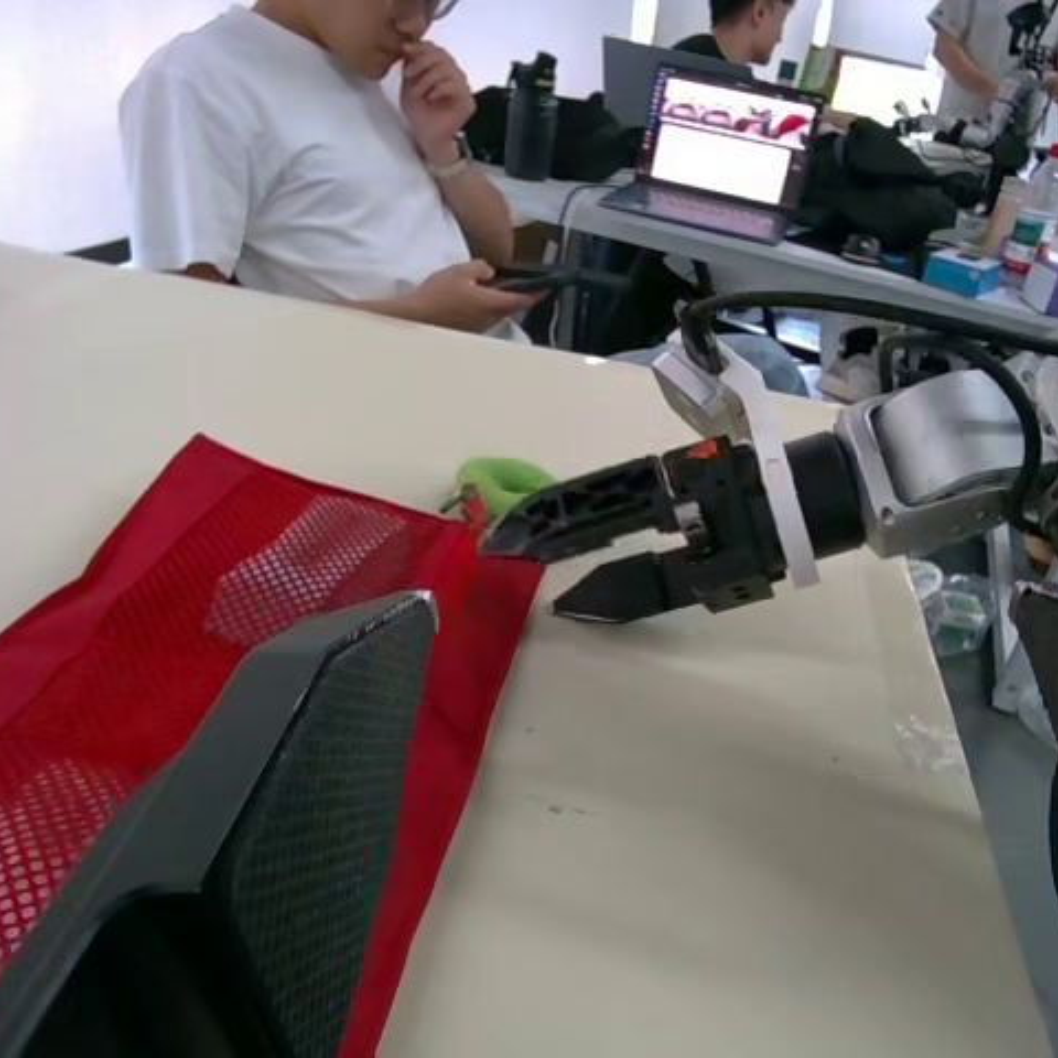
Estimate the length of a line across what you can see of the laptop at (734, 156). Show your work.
Real size ≈ 29.5 cm
Edges: (647, 135), (805, 174)
Apparent size = √((805 - 647)² + (174 - 135)²) = 163 px
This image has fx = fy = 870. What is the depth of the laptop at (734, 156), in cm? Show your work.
Distance = focal length · real size / apparent size = 870 · 29.5 / 163 = 157.5 cm
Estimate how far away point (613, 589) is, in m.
0.367
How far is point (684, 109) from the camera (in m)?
1.534
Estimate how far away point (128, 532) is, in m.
0.355
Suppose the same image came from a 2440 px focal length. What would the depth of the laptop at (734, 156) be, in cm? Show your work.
Distance = focal length · real size / apparent size = 2440 · 29.5 / 163 = 441.6 cm
